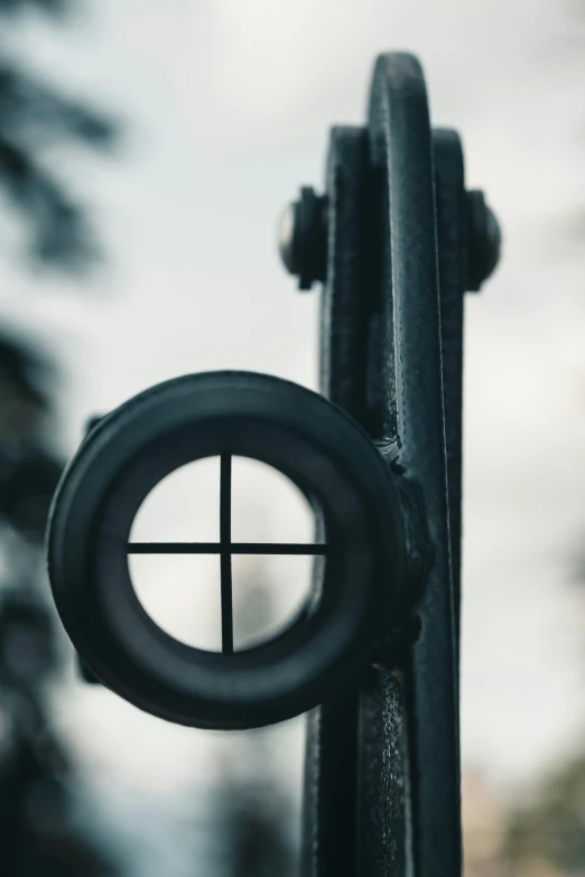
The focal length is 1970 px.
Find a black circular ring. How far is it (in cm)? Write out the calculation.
Position in the image: (188, 439)
Edge pixels: (108, 684), (340, 409)
Span in pixels = √((340 - 108)² + (684 - 409)²) = 360 px
Physical span ≈ 5.8 cm
Distance from the camera = focal length · physical span / span in pixels = 1970 · 5.8 / 360 = 31.7 cm
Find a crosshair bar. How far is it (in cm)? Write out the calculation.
Position in the image: (219, 549)
Edge pixels: (127, 547), (326, 549)
Span in pixels = √((326 - 127)² + (549 - 547)²) = 199 px
Physical span ≈ 3.5 cm
Distance from the camera = focal length · physical span / span in pixels = 1970 · 3.5 / 199 = 34.6 cm
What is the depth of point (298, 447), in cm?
31.8
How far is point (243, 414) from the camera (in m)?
0.316
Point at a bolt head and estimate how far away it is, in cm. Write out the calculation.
Position in the image: (305, 238)
Edge pixels: (304, 289), (305, 186)
Span in pixels = √((305 - 304)² + (289 - 186)²) = 103 px
Physical span ≈ 2.4 cm
Distance from the camera = focal length · physical span / span in pixels = 1970 · 2.4 / 103 = 45.9 cm
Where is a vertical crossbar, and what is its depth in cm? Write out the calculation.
Position in the image: (226, 550)
Edge pixels: (224, 454), (226, 653)
Span in pixels = √((226 - 224)² + (653 - 454)²) = 199 px
Physical span ≈ 3.5 cm
Distance from the camera = focal length · physical span / span in pixels = 1970 · 3.5 / 199 = 34.6 cm
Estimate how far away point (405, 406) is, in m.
0.359
